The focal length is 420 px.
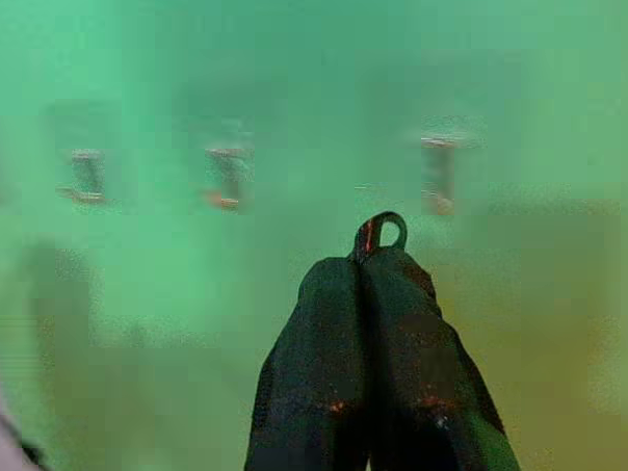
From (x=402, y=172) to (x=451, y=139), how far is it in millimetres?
20

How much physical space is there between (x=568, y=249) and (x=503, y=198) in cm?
2.6

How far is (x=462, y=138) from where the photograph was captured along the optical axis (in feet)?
0.45

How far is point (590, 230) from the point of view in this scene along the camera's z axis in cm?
12.8

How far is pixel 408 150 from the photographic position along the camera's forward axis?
145 millimetres

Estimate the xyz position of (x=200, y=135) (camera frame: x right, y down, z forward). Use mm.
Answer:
(-50, -44, 184)

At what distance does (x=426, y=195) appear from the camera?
0.15m

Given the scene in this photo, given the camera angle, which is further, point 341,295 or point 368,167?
point 368,167

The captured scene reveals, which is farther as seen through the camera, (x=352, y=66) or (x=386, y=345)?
(x=352, y=66)

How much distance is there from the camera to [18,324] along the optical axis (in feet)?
1.04

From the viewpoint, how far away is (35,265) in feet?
0.91

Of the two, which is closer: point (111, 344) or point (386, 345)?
point (386, 345)

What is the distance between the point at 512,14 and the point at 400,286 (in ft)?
0.31

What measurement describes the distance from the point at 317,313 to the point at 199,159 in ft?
0.45

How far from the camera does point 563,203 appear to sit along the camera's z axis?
0.13 m

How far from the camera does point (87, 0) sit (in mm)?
186

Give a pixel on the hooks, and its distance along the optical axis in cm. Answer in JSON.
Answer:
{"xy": [439, 176], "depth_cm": 14.3}

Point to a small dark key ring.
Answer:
(375, 232)

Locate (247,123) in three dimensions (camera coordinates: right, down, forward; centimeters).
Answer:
(-2.7, -4.6, 17.1)
